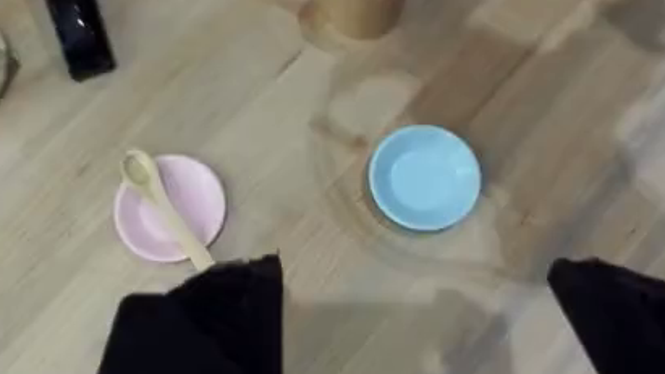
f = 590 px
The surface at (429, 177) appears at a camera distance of 43.9 cm.
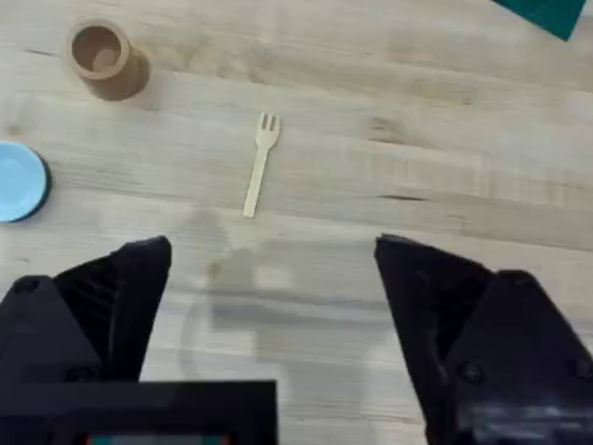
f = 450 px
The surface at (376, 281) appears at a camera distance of 47.8 cm.
